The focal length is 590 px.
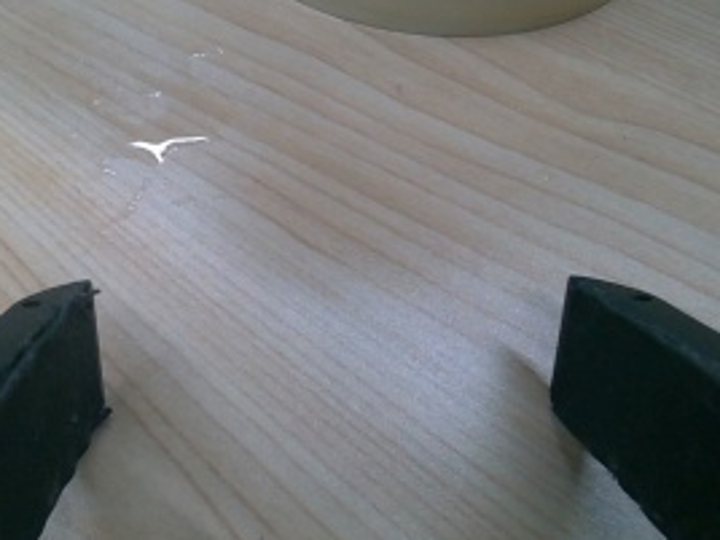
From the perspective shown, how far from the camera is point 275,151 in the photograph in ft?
0.42

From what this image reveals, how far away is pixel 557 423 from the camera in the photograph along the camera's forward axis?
0.348ft

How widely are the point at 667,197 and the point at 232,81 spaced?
9.9 centimetres

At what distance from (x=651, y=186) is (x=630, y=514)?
0.228 feet

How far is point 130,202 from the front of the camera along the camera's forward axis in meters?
0.12

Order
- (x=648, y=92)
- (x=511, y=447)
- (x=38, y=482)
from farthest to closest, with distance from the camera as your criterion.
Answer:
(x=648, y=92)
(x=511, y=447)
(x=38, y=482)

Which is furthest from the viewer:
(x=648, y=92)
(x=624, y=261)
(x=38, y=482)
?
(x=648, y=92)

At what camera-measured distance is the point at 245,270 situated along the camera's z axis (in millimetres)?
113

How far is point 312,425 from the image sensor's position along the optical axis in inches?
3.93

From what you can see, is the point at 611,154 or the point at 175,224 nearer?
the point at 175,224

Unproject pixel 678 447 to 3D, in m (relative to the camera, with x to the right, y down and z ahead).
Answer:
(0.037, 0.021, 0.074)

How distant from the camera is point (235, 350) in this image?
10.4 centimetres

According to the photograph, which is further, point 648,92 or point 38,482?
point 648,92

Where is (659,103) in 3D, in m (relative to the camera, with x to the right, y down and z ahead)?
(0.069, -0.039, 0.148)

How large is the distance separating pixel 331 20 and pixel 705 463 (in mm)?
125

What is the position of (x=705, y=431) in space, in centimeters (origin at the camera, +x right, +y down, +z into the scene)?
(3.8, 1.8, 7.1)

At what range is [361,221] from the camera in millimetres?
121

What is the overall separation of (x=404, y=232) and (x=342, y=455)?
4.7 centimetres

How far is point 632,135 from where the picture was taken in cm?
14.1

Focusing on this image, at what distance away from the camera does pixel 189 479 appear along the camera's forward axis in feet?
0.30

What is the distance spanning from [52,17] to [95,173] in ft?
0.18

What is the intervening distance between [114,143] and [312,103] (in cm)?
4.6
